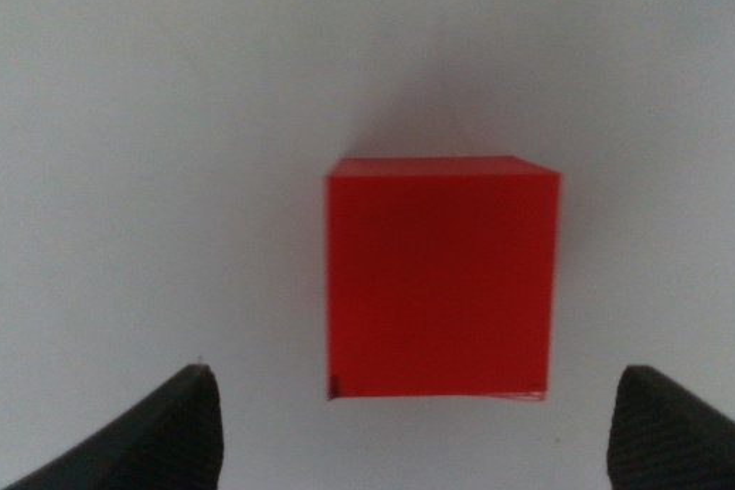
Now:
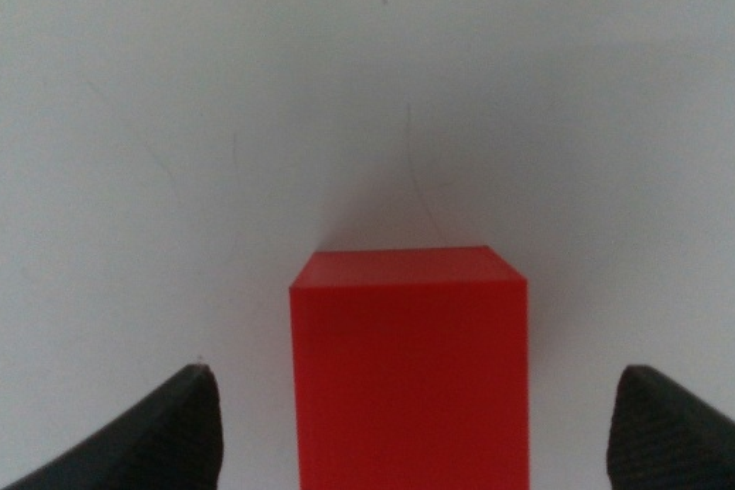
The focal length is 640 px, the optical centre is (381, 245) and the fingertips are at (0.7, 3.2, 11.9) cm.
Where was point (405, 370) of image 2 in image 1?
[435, 258]
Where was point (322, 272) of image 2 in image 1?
[353, 170]
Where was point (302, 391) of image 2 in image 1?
[333, 277]
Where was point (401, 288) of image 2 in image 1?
[434, 180]
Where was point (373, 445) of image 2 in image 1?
[400, 330]
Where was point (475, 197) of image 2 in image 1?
[503, 108]
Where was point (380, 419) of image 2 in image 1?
[408, 305]
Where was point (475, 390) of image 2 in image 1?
[502, 278]
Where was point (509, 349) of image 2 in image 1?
[538, 239]
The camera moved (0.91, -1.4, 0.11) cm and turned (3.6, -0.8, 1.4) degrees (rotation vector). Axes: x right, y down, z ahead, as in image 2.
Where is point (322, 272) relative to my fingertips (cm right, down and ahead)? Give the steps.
In image 1: (353, 170)
Lens distortion: small
Without the rotation = (353, 170) rotated by (-3.6, 0.8, -1.4) degrees = (361, 211)
Disparity in y = 211 - 272 = -61 px
Pixels from centre = 211 - 245 = -34 px
Depth = (focal length · move down - pixels from centre · move ahead) / disparity = (640 · (-1.4) - (-34) · 0.11) / (-61) = (-896 - (-3.74)) / (-61) = -892.26 / (-61) = 14.6 cm
Right of the camera = (x - centre x) · depth / focal length = (322 - 381) · 14.6 / 640 = -1.3 cm
Down from the camera = (y - centre y) · depth / focal length = (272 - 245) · 14.6 / 640 = 0.6 cm
Offset = (right, down, depth) - fingertips = (-1.3, 0.6, 14.6) - (0.7, 3.2, 11.9) = (-2.0, -2.6, 2.7) cm
Would the fingertips close on that exact spot? no
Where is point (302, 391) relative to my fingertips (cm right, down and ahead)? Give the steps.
In image 1: (333, 277)
Lens distortion: small
Without the rotation = (333, 277) rotated by (-3.6, 0.8, -1.4) degrees = (343, 319)
Disparity in y = 319 - 391 = -72 px
Pixels from centre = 319 - 245 = 74 px
Depth = (focal length · move down - pixels from centre · move ahead) / disparity = (640 · (-1.4) - 74 · 0.11) / (-72) = (-896 - 8.14) / (-72) = -904.14 / (-72) = 12.6 cm
Right of the camera = (x - centre x) · depth / focal length = (302 - 381) · 12.6 / 640 = -1.6 cm
Down from the camera = (y - centre y) · depth / focal length = (391 - 245) · 12.6 / 640 = 2.9 cm
Offset = (right, down, depth) - fingertips = (-1.6, 2.9, 12.6) - (0.7, 3.2, 11.9) = (-2.3, -0.3, 0.7) cm
Would the fingertips close on that exact spot? maybe
